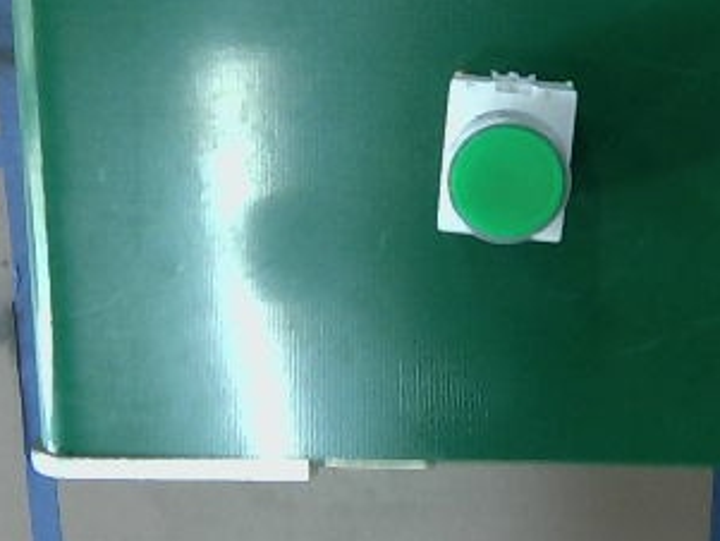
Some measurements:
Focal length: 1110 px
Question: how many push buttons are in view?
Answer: Just one

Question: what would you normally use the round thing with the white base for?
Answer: It's pressed to trigger something, such as starting a machine.

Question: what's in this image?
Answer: A round green push button with a white base sits on a shiny green surface with a bright glare streak and a white strip along part of its lower edge.

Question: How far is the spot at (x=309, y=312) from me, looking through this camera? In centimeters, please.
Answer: Roughly 31.2 cm.

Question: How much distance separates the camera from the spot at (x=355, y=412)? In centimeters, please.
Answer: Roughly 31.7 cm.

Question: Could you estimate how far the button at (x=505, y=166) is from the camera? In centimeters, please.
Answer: Roughly 23.8 cm.

